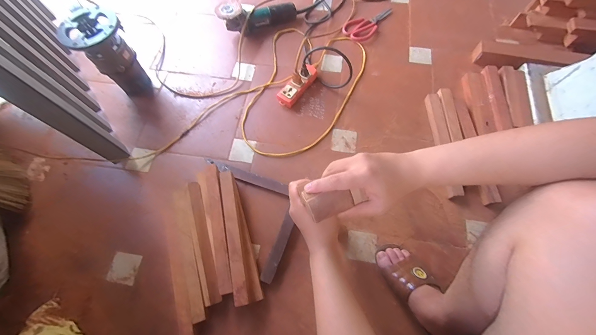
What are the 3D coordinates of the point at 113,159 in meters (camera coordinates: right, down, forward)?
(-0.518, -0.022, 0.739)

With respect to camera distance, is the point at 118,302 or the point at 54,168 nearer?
the point at 118,302

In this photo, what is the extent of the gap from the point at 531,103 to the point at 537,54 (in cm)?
20.4

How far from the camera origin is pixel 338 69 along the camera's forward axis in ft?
3.044

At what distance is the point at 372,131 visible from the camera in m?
0.836

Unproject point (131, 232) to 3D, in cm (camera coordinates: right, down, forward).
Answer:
(-46.8, 18.2, 74.0)

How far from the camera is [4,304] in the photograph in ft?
2.259

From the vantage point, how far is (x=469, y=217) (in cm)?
72.6

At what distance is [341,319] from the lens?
13.88 inches

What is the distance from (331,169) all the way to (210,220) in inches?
17.00

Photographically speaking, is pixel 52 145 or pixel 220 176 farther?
pixel 52 145

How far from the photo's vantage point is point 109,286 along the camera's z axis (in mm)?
670

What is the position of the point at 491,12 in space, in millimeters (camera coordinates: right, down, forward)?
(752, -606, 1027)

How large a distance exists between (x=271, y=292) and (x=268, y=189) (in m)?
0.266

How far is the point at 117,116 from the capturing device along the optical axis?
0.874 meters

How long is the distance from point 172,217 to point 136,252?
0.426ft

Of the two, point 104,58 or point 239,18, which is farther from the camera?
point 239,18

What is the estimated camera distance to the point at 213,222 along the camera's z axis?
670 mm

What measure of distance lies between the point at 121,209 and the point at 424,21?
1.226m

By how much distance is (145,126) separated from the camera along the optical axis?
0.860 metres

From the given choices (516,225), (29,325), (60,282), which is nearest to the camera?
(516,225)

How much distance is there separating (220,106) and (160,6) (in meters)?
0.585

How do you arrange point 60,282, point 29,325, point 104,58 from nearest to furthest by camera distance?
point 29,325
point 60,282
point 104,58
